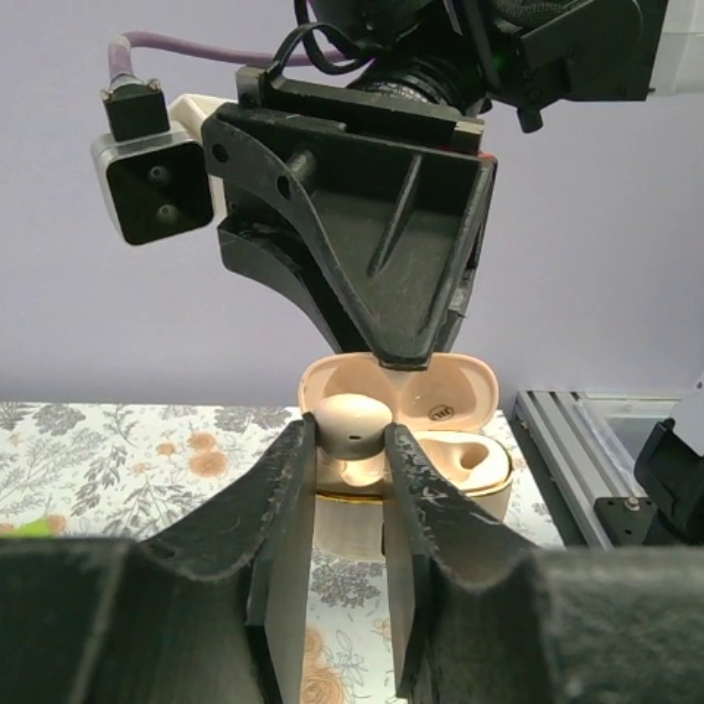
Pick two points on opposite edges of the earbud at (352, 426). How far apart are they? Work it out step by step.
Actual size ≈ 2.1 cm
Opposite edges: (352, 393), (352, 484)
Size in the image = 484 − 393 = 91 px
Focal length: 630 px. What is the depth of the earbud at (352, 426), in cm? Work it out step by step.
Depth = focal length × actual size ÷ size in the image = 630 × 2.1 ÷ 91 = 14.5 cm
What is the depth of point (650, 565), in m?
0.033
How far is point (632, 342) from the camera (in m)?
0.809
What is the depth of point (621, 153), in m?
0.691
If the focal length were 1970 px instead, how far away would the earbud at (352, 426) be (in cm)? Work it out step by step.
Depth = focal length × actual size ÷ size in the image = 1970 × 2.1 ÷ 91 = 45.5 cm
